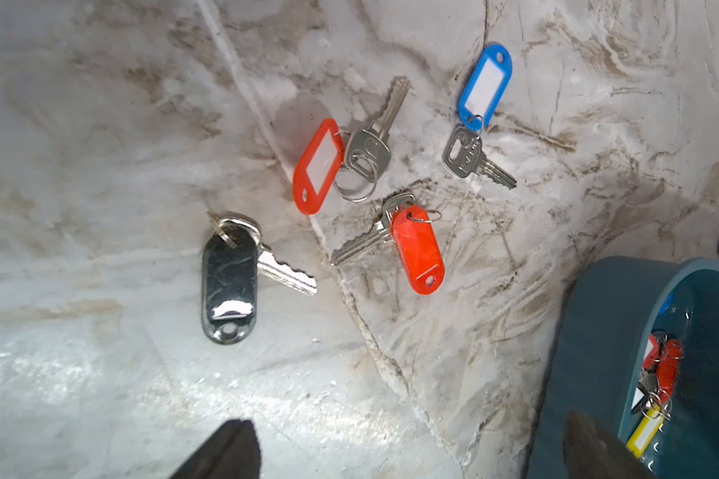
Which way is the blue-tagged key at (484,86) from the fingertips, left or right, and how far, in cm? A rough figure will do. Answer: Should be 4 centimetres right.
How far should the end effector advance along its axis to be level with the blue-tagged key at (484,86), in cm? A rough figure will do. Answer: It's 17 centimetres.
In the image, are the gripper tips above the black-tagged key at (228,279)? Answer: No.
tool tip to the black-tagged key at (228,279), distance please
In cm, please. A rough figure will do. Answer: The gap is 12 centimetres.
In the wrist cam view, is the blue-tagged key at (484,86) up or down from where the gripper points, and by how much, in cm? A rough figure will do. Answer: Go 4 centimetres up.
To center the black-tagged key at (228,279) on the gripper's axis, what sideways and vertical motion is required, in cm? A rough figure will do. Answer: Shift 8 centimetres left and 2 centimetres down.
